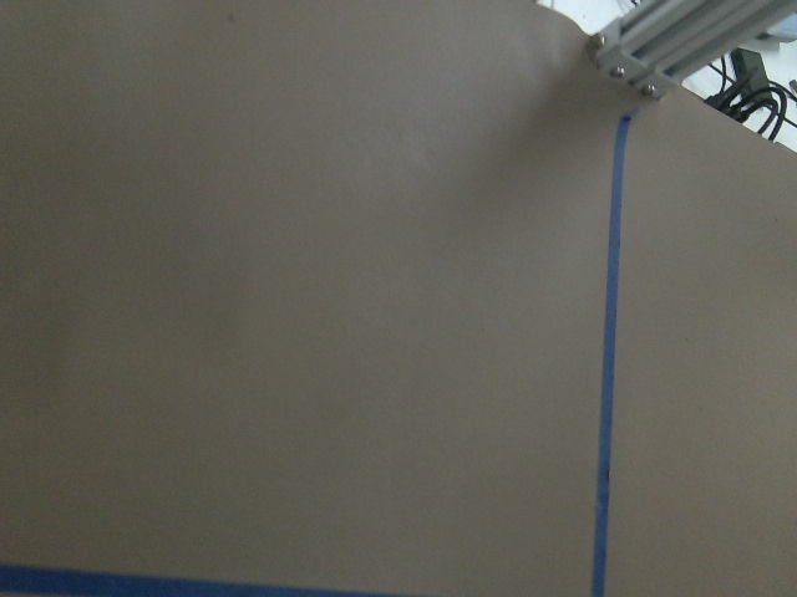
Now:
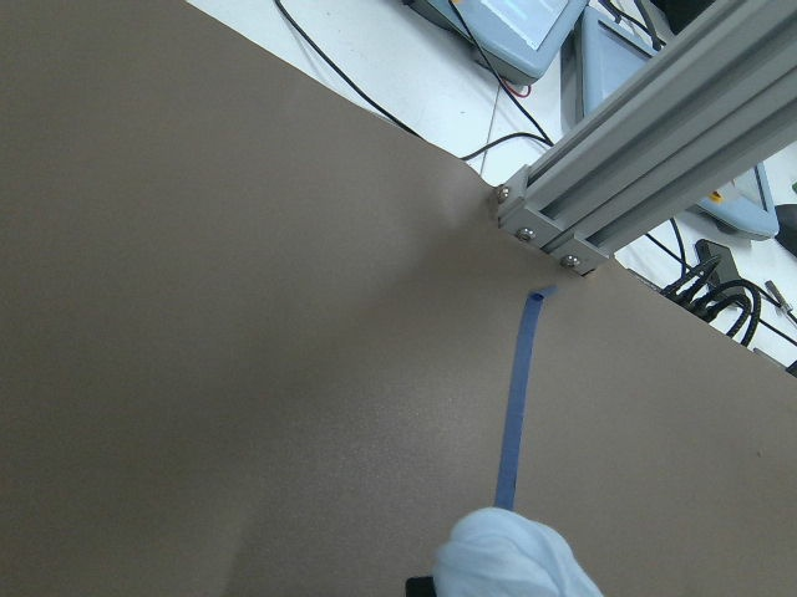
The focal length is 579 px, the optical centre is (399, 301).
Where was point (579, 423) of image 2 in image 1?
[658, 208]
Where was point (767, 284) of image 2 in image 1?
[791, 83]
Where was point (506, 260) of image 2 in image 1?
[603, 94]
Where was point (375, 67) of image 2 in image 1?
out of view
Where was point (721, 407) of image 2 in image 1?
[753, 190]
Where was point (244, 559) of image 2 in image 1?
[487, 294]
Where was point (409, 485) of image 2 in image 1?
[562, 252]
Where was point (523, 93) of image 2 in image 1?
out of view
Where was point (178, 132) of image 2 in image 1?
[387, 26]
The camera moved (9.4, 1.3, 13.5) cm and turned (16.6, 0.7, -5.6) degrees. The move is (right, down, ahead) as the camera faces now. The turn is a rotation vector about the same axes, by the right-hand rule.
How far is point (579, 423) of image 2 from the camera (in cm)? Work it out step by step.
In image 1: (658, 208)
Lens distortion: small
Corrected for the turn = (658, 208) rotated by (-16.6, -0.7, 5.6) degrees = (650, 402)
Disparity in x = 650 - 579 = 71 px
Pixels from centre = 650 - 399 = 251 px
Depth = (focal length * move right - pixels from centre * move ahead) / disparity = (579 * 9.4 - 251 * 13.5) / 71 = (5442.6 - 3388.5) / 71 = 2054.1 / 71 = 28.9 cm
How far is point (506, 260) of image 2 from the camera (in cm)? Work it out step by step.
In image 1: (603, 94)
Lens distortion: small
Corrected for the turn = (603, 94) rotated by (-16.6, -0.7, 5.6) degrees = (595, 289)
Disparity in x = 595 - 506 = 89 px
Pixels from centre = 595 - 399 = 196 px
Depth = (focal length * move right - pixels from centre * move ahead) / disparity = (579 * 9.4 - 196 * 13.5) / 89 = (5442.6 - 2646) / 89 = 2796.6 / 89 = 31.4 cm
